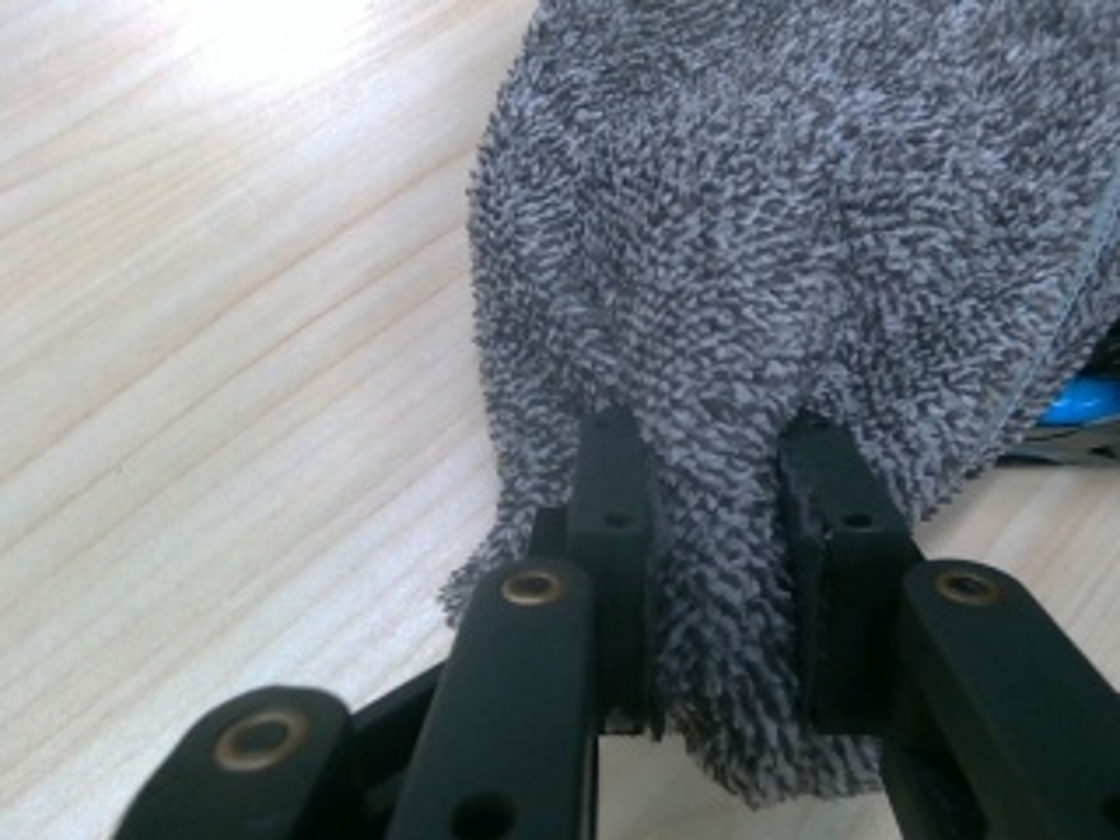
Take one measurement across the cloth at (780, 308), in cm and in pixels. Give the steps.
Actual size ≈ 9.5 cm
Endpoints: (482, 150), (1020, 435)
Size in the image = sqrt((1020 - 482)^2 + (435 - 150)^2) = 609 px
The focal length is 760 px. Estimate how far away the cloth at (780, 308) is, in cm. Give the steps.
Distance from the camera = focal length * actual size / size in the image = 760 * 9.5 / 609 = 11.9 cm
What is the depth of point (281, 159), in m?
0.166
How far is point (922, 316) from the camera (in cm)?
10.3
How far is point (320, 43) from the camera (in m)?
0.178
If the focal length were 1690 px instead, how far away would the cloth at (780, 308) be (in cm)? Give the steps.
Distance from the camera = focal length * actual size / size in the image = 1690 * 9.5 / 609 = 26.4 cm
